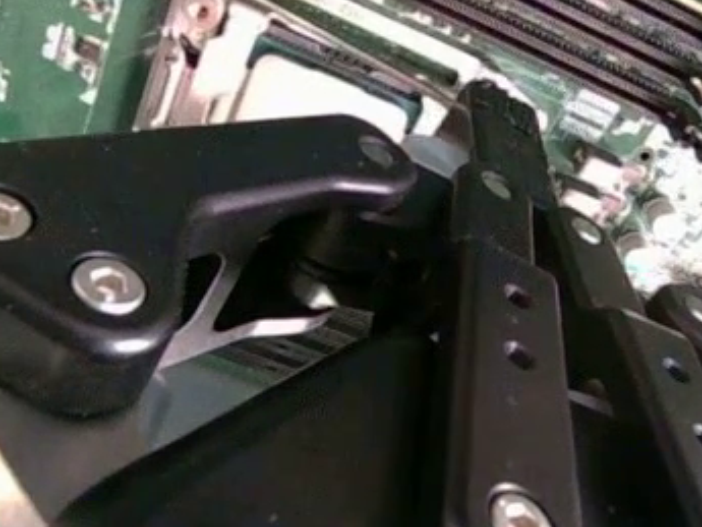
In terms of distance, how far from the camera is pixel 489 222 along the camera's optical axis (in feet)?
0.36

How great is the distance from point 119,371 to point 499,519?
0.03m

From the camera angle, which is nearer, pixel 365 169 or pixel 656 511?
pixel 656 511

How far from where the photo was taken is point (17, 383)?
0.243 feet

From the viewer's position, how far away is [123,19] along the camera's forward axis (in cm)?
19.3

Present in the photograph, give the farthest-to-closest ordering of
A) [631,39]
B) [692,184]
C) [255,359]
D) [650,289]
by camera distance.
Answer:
[255,359] > [650,289] > [692,184] > [631,39]

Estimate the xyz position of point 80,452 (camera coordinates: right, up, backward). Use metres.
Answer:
(-0.023, -0.016, -0.072)

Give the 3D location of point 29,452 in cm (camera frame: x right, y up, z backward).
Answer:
(-2.6, -1.5, -7.0)

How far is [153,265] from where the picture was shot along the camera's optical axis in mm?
79

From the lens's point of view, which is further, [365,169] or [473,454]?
[365,169]

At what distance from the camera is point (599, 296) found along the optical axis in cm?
10.7

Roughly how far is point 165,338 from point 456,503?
30mm

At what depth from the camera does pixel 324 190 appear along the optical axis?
0.10 metres

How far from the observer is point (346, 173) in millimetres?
106

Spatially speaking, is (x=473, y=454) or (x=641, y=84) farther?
(x=641, y=84)

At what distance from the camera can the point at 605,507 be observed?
3.13 inches

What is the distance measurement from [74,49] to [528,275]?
0.14 metres

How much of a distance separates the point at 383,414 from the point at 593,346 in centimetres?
3.4

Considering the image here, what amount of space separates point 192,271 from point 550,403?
4.6cm

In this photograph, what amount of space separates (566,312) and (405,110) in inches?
3.76

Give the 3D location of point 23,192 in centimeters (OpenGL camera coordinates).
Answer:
(-3.1, 0.7, -8.0)

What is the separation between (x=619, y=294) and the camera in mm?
111

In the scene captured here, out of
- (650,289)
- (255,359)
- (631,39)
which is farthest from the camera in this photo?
(255,359)
